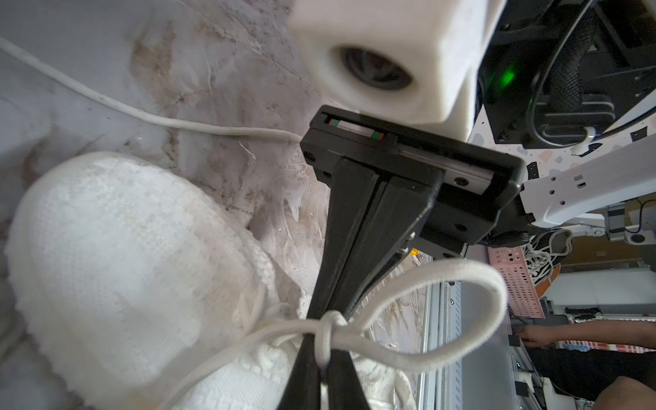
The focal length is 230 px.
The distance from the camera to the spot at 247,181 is 175 mm.
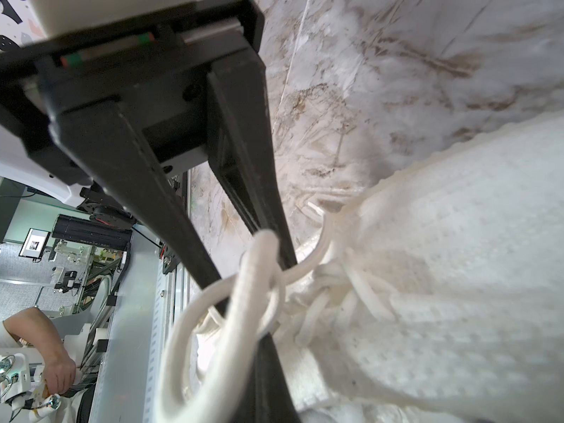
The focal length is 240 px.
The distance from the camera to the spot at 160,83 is 69 mm.
